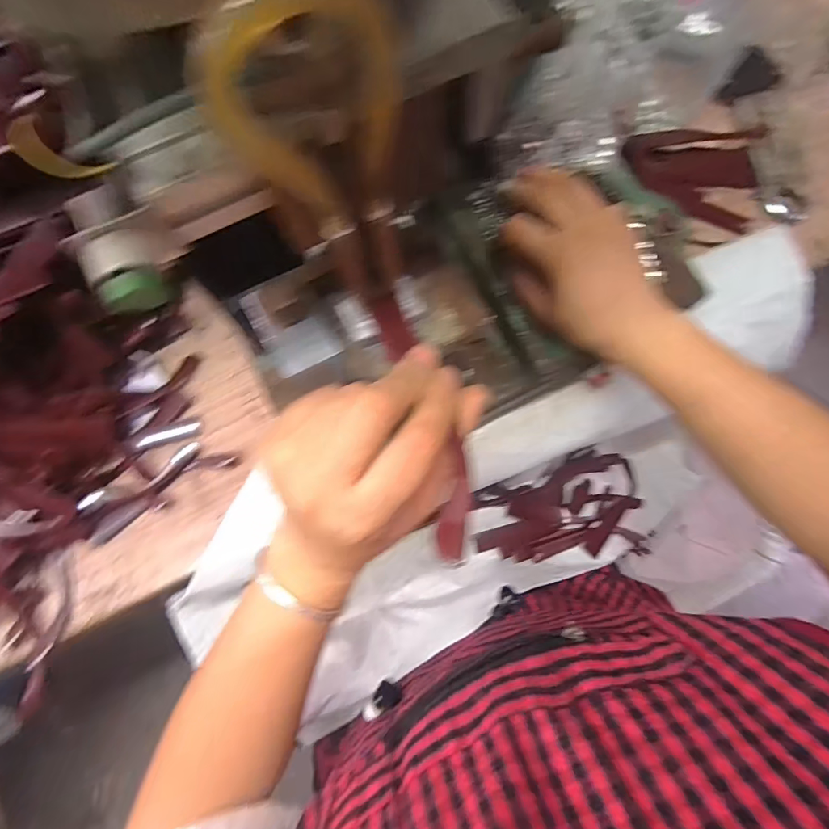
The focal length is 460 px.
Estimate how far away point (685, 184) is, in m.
0.443
